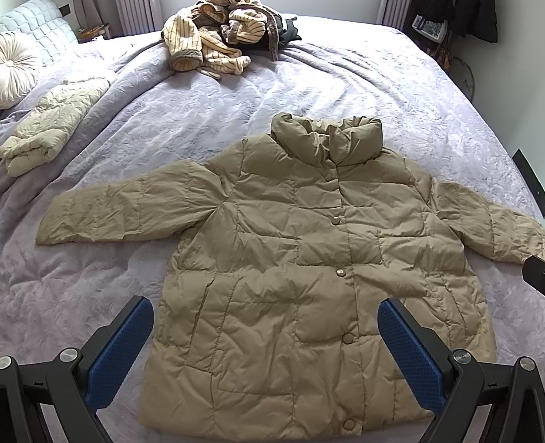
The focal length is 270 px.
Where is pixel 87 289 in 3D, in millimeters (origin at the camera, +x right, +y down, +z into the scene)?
(-365, 135, 432)

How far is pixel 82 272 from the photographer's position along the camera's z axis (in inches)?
17.79

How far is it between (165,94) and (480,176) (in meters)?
1.03

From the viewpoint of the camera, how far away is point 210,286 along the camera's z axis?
1.392 ft

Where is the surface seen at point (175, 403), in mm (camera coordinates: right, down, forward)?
(-139, 264, 309)

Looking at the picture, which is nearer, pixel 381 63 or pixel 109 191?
pixel 109 191

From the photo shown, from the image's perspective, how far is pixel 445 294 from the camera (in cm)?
41.7

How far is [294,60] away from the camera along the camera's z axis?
35.82 inches

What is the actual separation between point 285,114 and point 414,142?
391 millimetres

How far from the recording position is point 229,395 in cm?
32.1

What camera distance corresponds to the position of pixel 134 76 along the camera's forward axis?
75.5 centimetres

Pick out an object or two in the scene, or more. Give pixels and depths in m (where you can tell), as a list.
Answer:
- purple bedspread [65,294]: 0.418 m
- round cushion [1,69]
- large khaki puffer jacket [304,272]: 0.442 m
- folded cream jacket [52,124]: 0.551 m

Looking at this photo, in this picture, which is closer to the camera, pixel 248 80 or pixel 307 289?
pixel 307 289

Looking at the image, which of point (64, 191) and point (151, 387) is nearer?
point (151, 387)

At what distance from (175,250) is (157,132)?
392 millimetres

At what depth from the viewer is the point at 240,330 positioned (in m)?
0.38

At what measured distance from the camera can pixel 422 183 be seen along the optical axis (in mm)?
568

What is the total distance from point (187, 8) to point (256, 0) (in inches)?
12.45
